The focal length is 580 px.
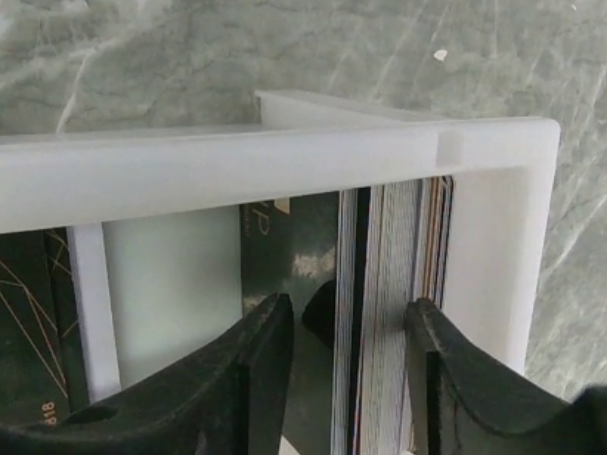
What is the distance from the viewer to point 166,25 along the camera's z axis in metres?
0.157

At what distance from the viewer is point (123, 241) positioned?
0.519ft

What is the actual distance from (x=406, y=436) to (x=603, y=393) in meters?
0.127

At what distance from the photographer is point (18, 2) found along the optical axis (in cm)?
14.0

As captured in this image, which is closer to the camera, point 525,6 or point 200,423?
point 200,423

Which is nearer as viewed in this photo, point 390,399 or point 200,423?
point 200,423

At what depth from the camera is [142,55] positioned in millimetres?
156

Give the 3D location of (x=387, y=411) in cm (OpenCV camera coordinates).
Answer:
(2.2, 4.7, 14.7)

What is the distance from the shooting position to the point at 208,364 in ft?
0.321

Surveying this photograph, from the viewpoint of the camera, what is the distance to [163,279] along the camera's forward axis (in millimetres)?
168

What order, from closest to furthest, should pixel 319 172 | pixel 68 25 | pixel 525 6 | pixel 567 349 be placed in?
pixel 319 172 < pixel 68 25 < pixel 525 6 < pixel 567 349

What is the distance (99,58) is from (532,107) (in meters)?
0.169

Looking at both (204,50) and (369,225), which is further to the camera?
(204,50)

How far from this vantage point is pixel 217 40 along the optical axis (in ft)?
0.539

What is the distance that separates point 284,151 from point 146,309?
0.086m

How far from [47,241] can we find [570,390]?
288 millimetres

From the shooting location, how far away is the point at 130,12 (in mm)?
152

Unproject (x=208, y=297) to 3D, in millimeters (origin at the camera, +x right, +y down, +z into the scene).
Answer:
(-28, 21, 177)

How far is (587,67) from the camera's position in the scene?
246 mm

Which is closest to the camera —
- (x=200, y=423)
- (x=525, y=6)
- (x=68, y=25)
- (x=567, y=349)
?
(x=200, y=423)

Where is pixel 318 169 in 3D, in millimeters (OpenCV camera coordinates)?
(3, -10, 105)
